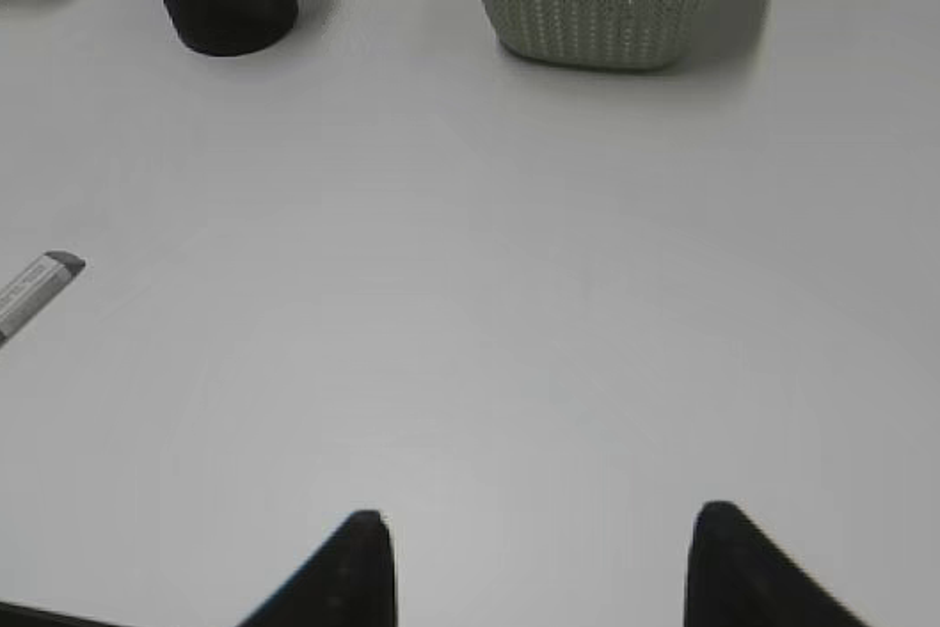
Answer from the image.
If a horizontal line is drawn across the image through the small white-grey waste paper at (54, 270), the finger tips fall below it.
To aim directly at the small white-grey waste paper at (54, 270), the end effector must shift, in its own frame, down.
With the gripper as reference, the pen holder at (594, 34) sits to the right.
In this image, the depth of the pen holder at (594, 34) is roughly 19.3 inches.
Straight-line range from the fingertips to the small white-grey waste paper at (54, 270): 16.2 inches.
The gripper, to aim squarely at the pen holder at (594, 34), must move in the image up.
